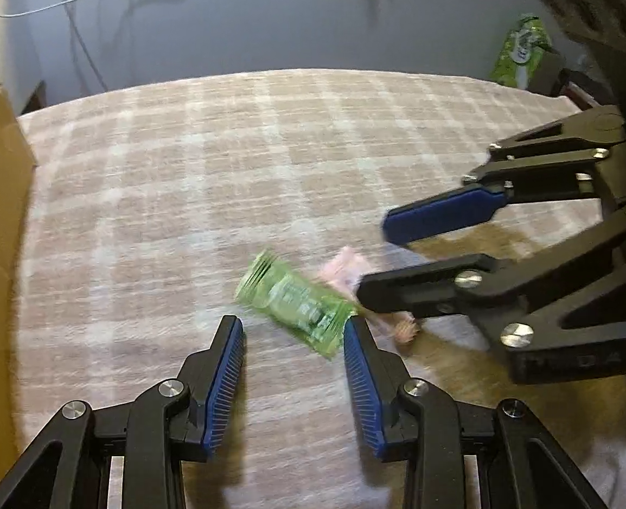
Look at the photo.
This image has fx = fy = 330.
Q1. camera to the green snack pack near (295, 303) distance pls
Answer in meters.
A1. about 0.131 m

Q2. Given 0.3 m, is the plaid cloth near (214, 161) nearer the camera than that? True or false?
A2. true

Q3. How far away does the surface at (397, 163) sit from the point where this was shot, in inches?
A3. about 7.7 in

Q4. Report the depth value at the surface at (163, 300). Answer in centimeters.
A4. about 12.8 cm

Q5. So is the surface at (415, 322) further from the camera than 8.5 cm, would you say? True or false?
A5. true

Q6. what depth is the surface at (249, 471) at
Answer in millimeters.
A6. about 96 mm

